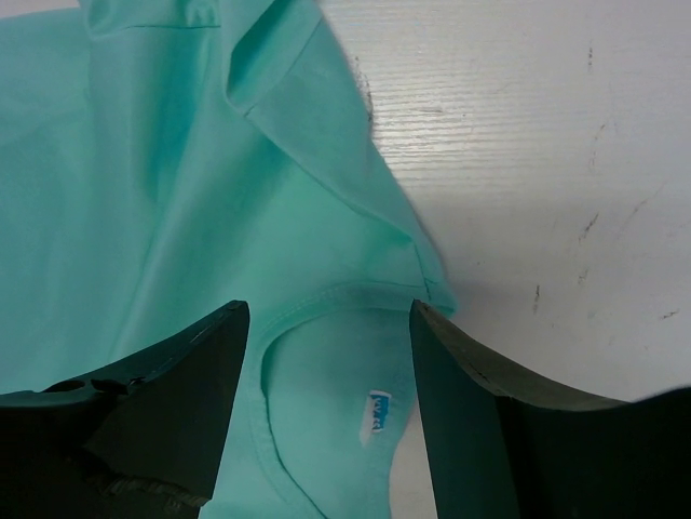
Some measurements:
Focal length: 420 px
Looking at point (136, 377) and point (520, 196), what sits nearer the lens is point (136, 377).
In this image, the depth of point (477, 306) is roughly 9 in.
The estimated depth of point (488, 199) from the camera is 9 in.
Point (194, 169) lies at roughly 8 in from the camera.
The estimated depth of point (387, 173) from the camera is 8 in.
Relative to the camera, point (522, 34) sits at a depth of 8 in.
